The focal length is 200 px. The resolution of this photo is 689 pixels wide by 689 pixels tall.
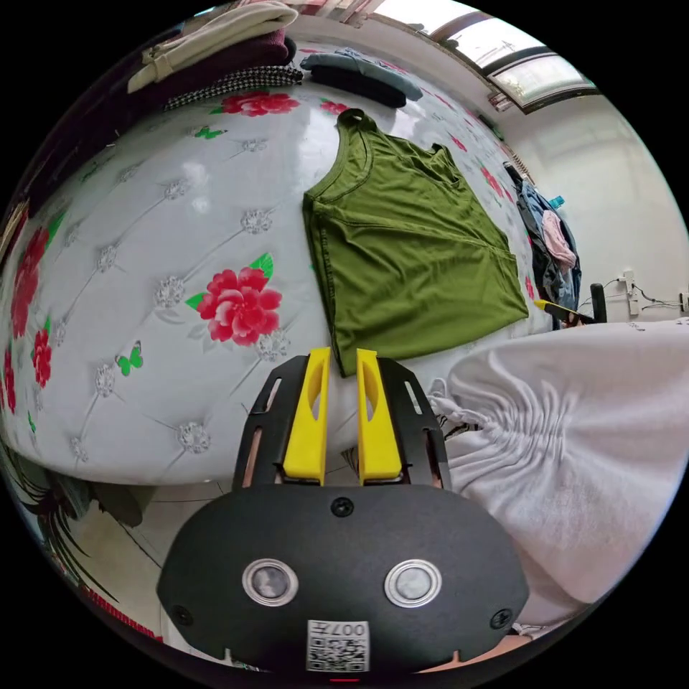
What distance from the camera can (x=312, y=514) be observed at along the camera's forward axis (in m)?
0.043

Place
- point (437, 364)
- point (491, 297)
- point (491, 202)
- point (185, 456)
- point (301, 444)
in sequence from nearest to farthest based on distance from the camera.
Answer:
1. point (301, 444)
2. point (185, 456)
3. point (437, 364)
4. point (491, 297)
5. point (491, 202)

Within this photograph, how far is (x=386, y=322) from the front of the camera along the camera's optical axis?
0.221m

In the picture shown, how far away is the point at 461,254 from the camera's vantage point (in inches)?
10.97

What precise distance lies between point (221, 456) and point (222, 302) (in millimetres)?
146

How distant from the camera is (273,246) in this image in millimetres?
184

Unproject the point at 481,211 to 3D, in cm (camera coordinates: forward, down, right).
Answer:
(33.9, -32.2, 31.5)

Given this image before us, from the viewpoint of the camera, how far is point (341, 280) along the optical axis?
0.204 m

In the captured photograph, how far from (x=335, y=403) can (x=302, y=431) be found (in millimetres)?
134

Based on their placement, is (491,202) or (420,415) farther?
(491,202)

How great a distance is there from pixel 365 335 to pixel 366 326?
10mm

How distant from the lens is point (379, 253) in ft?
0.728

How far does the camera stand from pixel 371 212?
22.4 centimetres

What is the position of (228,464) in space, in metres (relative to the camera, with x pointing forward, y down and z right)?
(0.158, 0.111, -0.114)

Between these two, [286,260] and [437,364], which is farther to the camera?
[437,364]

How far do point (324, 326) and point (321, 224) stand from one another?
4.32 inches

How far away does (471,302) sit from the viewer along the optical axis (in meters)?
0.279

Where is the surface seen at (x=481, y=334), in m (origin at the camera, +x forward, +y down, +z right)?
(0.283, -0.026, 0.219)

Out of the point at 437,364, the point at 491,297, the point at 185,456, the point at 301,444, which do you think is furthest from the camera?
the point at 491,297

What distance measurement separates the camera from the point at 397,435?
72 millimetres

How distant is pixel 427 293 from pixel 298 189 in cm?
20.7

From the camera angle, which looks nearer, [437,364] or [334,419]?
[334,419]

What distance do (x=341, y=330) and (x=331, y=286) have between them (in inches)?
1.80
